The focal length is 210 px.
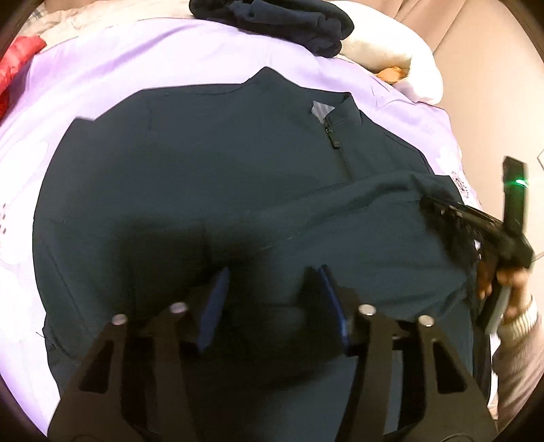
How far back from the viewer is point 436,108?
453 mm

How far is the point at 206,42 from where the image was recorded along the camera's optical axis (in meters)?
0.226

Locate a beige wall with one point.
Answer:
(492, 68)

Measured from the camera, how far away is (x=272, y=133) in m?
0.195

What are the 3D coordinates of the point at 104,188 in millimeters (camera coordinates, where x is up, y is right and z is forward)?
(19, -115, 108)

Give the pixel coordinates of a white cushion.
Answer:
(401, 57)

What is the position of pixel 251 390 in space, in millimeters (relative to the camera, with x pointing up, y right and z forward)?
(-94, -11, 84)

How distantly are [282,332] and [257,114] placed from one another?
0.653 feet

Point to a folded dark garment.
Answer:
(282,20)

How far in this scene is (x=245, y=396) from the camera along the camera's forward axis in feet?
0.267

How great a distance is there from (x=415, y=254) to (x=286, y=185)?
0.153 meters

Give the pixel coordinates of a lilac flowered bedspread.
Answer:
(135, 54)

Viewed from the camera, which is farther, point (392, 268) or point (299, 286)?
point (392, 268)

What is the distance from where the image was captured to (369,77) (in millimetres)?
350

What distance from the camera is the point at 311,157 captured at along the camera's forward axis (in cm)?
20.3

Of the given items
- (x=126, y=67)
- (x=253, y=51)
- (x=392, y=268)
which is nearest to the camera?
(x=392, y=268)

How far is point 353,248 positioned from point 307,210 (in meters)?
0.052

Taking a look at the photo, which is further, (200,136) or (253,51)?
(253,51)

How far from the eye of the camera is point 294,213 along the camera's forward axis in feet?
0.495

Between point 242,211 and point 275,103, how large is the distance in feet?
0.504

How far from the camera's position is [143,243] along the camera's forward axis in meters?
0.111
